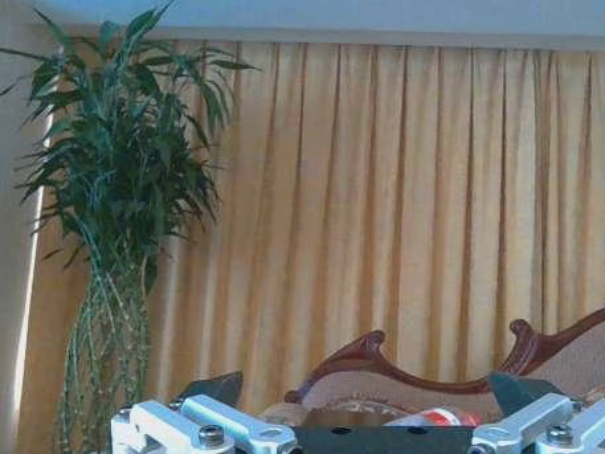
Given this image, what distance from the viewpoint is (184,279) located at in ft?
8.767

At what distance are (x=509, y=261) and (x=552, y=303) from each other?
298 millimetres

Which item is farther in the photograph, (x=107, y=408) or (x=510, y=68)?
(x=510, y=68)

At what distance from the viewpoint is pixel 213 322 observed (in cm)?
261.8

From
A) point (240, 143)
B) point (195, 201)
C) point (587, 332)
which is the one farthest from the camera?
point (240, 143)

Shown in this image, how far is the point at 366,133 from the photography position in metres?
2.675

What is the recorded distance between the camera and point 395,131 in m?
2.653

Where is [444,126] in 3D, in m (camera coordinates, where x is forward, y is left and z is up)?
(2.627, -0.721, 0.509)

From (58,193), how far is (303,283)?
3.788 ft

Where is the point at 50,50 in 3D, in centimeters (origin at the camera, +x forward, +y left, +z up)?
(288.3, 131.4, 91.9)

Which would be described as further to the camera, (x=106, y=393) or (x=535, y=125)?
(x=535, y=125)

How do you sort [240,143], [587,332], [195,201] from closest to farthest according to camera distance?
[587,332]
[195,201]
[240,143]

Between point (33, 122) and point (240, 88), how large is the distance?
1058mm

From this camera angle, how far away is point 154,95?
2152 millimetres

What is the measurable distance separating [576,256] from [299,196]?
1409 mm

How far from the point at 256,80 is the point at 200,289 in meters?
1.126

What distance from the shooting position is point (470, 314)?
2.443 metres

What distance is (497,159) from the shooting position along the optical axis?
2.533 m

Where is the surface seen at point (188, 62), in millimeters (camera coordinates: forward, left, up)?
(2159, 450, 653)

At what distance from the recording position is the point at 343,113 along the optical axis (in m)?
2.708

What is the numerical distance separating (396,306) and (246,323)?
752mm

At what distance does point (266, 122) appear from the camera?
2753mm

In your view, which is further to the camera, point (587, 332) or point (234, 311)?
point (234, 311)
